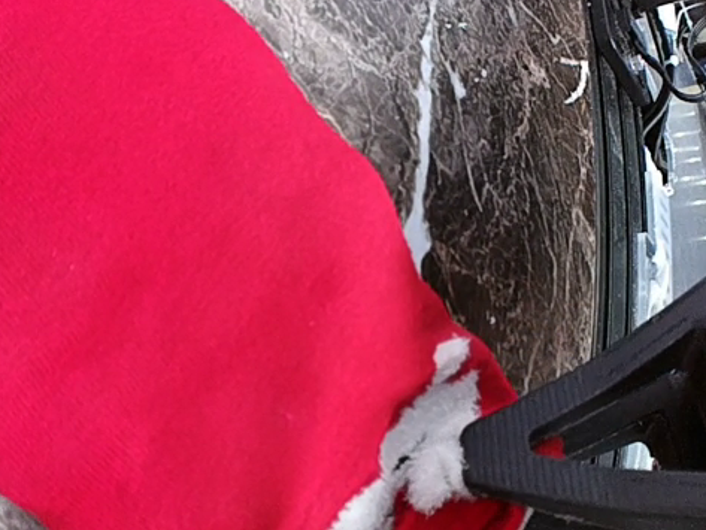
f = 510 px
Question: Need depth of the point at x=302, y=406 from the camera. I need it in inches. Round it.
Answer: The point at x=302, y=406 sits about 3in away.

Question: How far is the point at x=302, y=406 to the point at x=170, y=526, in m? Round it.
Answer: I'd say 0.03m.

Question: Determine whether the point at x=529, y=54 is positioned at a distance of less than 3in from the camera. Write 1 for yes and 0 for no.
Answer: 0

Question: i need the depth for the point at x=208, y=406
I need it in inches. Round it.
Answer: 3in, roughly.

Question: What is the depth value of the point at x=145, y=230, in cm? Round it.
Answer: The camera is 7cm from the point at x=145, y=230.

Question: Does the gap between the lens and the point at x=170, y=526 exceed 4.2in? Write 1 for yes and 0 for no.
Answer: 0

